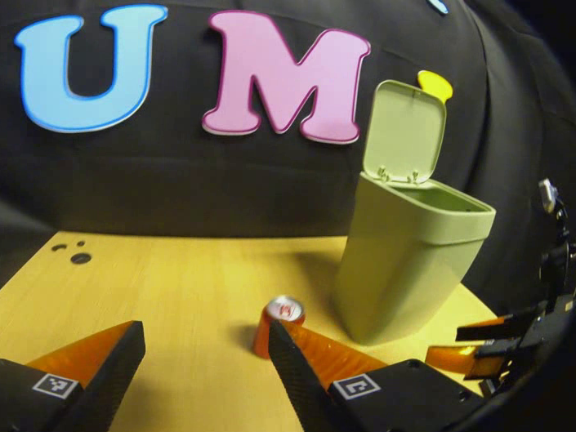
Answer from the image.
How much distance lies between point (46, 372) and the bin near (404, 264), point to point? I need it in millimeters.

It comes to 381 mm.

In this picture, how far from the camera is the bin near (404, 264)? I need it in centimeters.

Around 33.7 cm.

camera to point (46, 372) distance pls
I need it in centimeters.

Depth: 4.8 cm.

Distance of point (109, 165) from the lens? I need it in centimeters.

Roughly 46.5 cm.

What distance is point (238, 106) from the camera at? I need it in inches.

It's roughly 19.0 in from the lens.

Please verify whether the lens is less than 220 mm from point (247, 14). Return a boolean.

false

